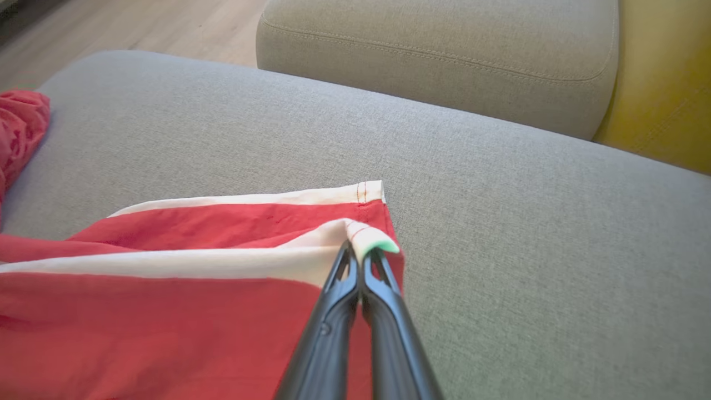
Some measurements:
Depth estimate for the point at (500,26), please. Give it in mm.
373mm.
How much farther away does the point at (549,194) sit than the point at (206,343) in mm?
48mm.
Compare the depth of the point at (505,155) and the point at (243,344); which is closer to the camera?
The point at (243,344).
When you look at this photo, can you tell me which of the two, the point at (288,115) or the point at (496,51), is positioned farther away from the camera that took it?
The point at (496,51).
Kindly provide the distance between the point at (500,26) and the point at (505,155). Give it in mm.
262mm.
